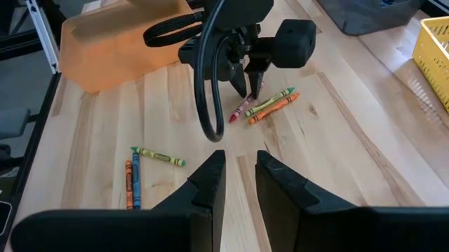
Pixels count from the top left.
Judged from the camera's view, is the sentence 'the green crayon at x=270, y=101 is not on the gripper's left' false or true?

true

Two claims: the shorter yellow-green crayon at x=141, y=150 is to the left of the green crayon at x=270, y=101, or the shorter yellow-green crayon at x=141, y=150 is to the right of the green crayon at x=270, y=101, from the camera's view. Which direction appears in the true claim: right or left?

left

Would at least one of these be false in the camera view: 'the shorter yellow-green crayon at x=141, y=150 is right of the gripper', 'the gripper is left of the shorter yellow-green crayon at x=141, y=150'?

yes

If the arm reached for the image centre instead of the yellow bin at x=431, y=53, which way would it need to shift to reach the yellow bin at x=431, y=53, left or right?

right

